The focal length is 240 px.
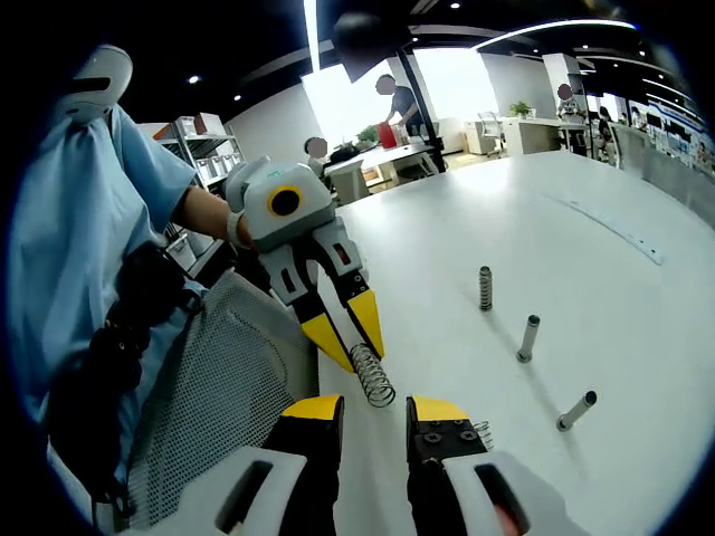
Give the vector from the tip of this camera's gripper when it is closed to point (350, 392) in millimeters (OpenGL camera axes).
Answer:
(-24, -57, -116)

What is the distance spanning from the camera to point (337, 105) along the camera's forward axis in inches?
129.44

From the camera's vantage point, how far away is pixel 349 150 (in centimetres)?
252.1

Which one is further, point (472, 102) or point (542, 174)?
point (472, 102)

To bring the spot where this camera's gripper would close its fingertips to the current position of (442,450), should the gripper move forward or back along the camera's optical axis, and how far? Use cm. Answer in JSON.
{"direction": "back", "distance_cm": 6.5}

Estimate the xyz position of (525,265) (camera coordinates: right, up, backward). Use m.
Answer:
(0.231, 0.029, -0.293)

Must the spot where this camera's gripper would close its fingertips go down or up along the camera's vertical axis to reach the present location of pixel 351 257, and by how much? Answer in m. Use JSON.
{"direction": "up", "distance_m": 0.084}

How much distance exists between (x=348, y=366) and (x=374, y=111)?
4423 mm

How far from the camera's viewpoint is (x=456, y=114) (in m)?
3.33

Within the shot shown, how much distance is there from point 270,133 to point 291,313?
15.536 feet

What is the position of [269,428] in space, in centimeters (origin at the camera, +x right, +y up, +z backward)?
(-11.0, -16.0, -21.2)

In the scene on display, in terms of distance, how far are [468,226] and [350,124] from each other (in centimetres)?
415.5

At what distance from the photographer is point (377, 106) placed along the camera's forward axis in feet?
10.71

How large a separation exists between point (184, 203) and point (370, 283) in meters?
0.33

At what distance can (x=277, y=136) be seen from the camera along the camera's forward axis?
3.64 meters

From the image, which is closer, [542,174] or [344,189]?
[542,174]

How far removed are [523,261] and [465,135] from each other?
4.58 metres

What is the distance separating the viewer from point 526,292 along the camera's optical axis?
0.26 metres

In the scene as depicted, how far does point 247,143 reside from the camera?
143.17 inches

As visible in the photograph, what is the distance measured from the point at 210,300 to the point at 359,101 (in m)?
4.39

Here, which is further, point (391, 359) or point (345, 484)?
point (391, 359)

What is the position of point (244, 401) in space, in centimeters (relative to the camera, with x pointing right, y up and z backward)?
(-13.7, -12.8, -21.1)

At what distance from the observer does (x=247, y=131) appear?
3502 millimetres

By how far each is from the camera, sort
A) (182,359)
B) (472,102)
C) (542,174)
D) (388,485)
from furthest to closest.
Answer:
(472,102) → (542,174) → (182,359) → (388,485)

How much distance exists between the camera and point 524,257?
0.31 metres

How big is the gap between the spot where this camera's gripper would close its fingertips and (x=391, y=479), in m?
0.11

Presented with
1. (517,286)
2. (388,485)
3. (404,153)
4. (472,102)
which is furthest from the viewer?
(472,102)
